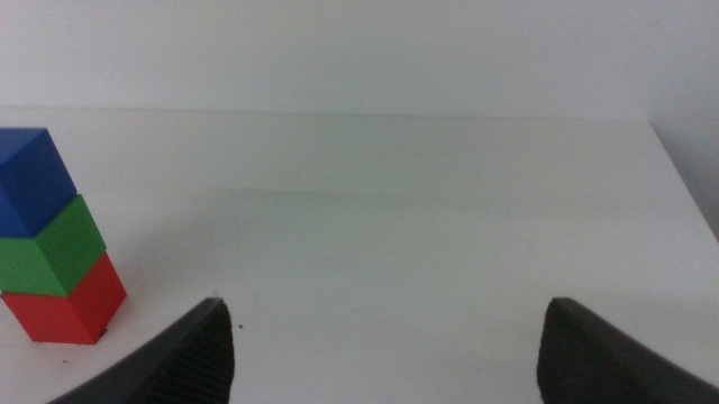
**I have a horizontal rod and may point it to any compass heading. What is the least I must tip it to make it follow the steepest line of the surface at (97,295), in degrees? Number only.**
89

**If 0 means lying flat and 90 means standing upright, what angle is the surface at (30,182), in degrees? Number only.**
90

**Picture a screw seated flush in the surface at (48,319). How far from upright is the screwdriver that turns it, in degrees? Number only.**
88

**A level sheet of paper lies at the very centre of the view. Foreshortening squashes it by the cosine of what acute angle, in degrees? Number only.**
53

